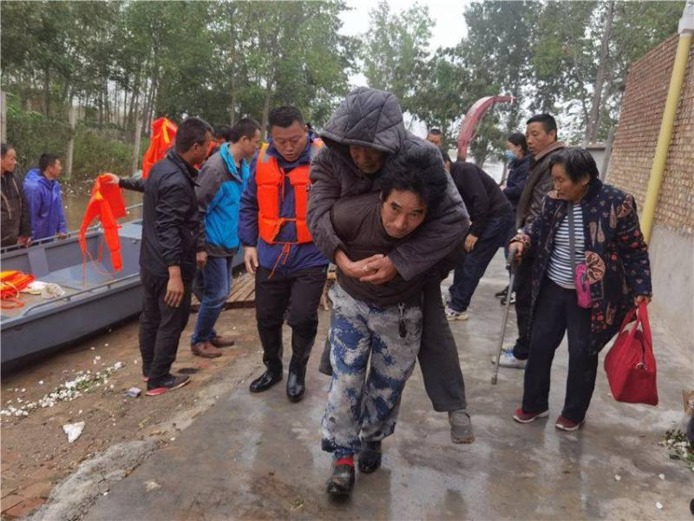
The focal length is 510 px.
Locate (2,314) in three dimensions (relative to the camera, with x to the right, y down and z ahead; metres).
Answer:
(-3.30, 0.52, 4.86)

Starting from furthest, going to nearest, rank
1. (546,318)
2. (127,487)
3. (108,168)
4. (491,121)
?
(491,121) > (108,168) > (546,318) > (127,487)

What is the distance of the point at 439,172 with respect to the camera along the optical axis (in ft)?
6.26

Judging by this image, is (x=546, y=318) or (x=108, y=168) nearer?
(x=546, y=318)

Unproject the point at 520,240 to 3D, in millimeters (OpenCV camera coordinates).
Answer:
(1070, -121, 3145)

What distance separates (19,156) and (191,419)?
11156mm

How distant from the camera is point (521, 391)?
3.60 m

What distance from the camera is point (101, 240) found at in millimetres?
6906

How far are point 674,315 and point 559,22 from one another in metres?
15.9

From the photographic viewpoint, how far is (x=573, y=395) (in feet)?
9.79

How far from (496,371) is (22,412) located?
3726 millimetres

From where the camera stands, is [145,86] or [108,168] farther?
[145,86]

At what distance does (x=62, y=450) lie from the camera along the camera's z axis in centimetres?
327

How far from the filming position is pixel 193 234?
3.54 m

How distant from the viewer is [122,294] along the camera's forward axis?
18.6 feet

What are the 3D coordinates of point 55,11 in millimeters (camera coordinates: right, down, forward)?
(-6962, -5928, 12133)

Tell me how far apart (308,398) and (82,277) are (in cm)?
443

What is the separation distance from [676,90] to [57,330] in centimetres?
691

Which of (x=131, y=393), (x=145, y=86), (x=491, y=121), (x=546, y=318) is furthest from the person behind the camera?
(x=491, y=121)

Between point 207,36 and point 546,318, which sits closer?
point 546,318

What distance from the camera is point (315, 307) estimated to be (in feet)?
10.5

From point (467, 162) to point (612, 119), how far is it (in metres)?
17.0

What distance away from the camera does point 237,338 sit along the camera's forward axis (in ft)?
16.5
